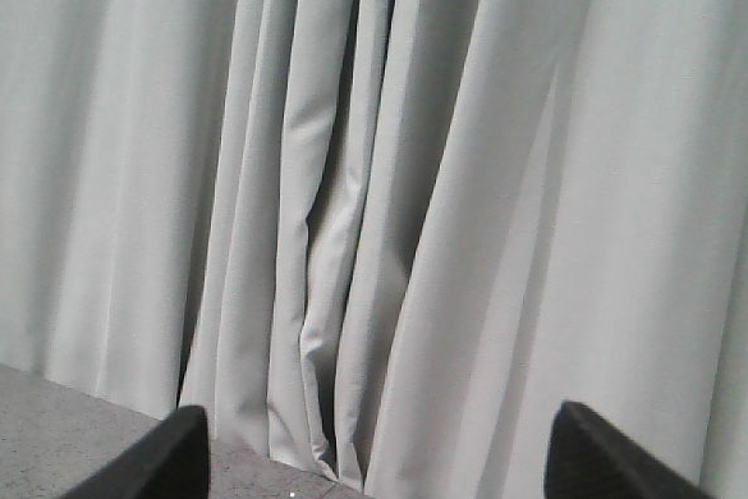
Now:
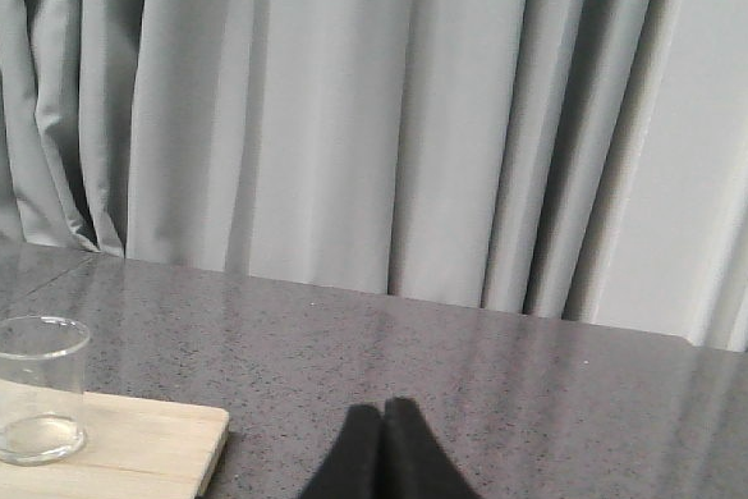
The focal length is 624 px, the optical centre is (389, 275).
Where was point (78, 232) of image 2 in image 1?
[321, 458]
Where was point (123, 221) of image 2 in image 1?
[367, 451]
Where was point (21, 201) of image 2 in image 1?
[272, 413]
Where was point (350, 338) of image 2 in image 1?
out of view
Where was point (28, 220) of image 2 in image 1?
[275, 434]
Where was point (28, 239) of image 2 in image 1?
[272, 455]
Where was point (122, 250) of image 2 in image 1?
[360, 483]
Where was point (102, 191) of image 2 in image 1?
[351, 419]
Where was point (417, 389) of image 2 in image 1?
out of view
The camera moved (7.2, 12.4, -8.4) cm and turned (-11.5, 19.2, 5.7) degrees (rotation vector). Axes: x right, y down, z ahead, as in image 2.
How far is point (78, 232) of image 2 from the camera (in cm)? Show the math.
Match in image 1: (321, 458)
Lens distortion: small
With the camera's turn undone = (321, 458) rotated by (11.5, -19.2, -5.7) degrees = (114, 354)
Shift in y = 354 - 232 = 122 px
Pixels from centre = 354 - 275 = 79 px
Depth = (focal length * move down - pixels from centre * move ahead) / shift = (624 * 12.4 - 79 * (-8.4)) / 122 = (7737.6 - (-663.6)) / 122 = 8401.2 / 122 = 68.9 cm
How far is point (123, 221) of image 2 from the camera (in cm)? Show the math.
Match in image 1: (367, 451)
Lens distortion: small
With the camera's turn undone = (367, 451) rotated by (11.5, -19.2, -5.7) degrees = (164, 340)
Shift in y = 340 - 221 = 119 px
Pixels from centre = 340 - 275 = 65 px
Depth = (focal length * move down - pixels from centre * move ahead) / shift = (624 * 12.4 - 65 * (-8.4)) / 119 = (7737.6 - (-546)) / 119 = 8283.6 / 119 = 69.6 cm
